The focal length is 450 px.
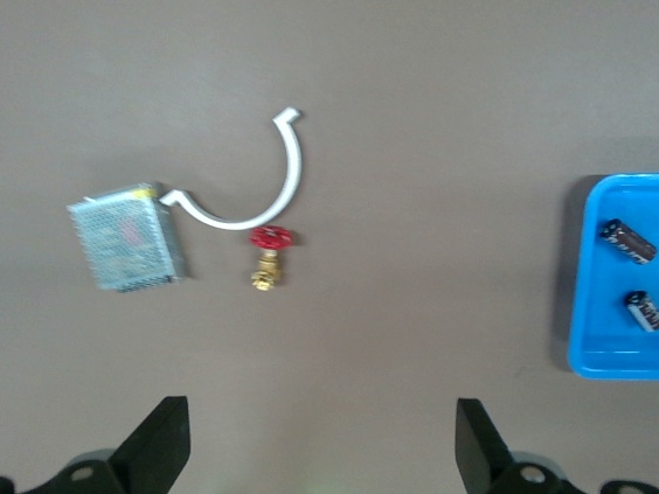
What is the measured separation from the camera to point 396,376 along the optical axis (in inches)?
24.33

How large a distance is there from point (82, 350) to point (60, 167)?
0.829 ft

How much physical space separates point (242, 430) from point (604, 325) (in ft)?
1.707

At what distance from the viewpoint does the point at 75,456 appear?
0.686 meters

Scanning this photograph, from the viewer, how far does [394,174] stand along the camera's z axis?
556 millimetres

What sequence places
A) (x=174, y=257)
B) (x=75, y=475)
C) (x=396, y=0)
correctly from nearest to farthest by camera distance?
1. (x=75, y=475)
2. (x=396, y=0)
3. (x=174, y=257)

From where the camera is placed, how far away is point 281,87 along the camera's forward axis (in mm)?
543

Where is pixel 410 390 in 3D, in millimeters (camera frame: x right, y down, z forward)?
(113, 199, 621)

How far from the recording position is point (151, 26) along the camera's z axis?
0.539m

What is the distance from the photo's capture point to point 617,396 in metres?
0.601

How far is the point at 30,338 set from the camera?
0.645 m

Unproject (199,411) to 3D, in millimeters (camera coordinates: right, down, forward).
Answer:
(-186, 236, 653)

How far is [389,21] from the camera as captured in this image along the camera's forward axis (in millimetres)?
518

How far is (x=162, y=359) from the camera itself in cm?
63.8

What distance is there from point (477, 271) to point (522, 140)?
17.1cm

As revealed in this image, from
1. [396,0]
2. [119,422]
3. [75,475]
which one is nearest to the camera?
[75,475]

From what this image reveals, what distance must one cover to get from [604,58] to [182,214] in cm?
54.2

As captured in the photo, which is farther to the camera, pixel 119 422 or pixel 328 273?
pixel 119 422

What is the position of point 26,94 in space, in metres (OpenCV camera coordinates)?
(-0.370, -0.187, 0.568)

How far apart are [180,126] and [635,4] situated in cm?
54.6

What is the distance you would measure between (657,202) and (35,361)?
2.807ft

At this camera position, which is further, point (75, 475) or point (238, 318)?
point (238, 318)

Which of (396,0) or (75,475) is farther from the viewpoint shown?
(396,0)
